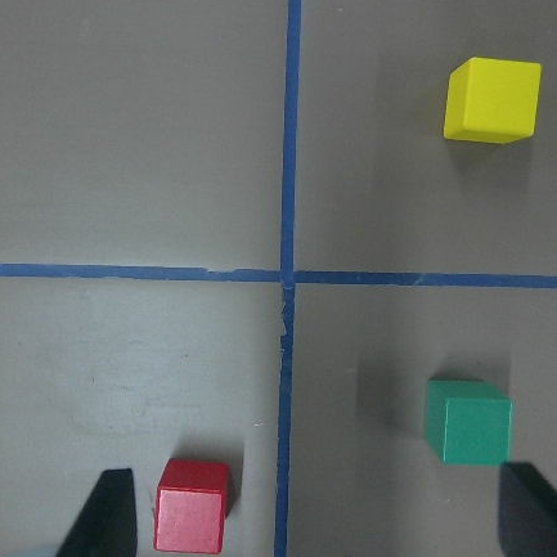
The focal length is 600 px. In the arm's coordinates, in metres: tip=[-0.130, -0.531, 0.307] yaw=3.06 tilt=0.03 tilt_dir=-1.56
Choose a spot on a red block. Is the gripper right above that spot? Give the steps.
Red block: at (192, 490)
Spot straight below the gripper: (283, 307)
Gap right in the picture ≈ -0.069 m
Gap up in the picture ≈ -0.129 m
Picture right, in the arm's axes = (cos(yaw), sin(yaw)) = (cos(3.06), sin(3.06)) = (-0.997, 0.082)
Picture up, in the arm's axes = (-sin(yaw), cos(yaw)) = (-0.082, -0.997)
Move = gap right × picture right + gap up × picture up = -0.069 × (-0.997, 0.082) + (-0.129) × (-0.082, -0.997) = (0.079, 0.123) m
New position = tip + move = (-0.130, -0.531) + (0.079, 0.123) = (-0.051, -0.408) m
Distance to move = √(0.079² + 0.123²) = 0.146 m
Lined up (within 0.02 m)? 0.146 ≥ 0.02, so no
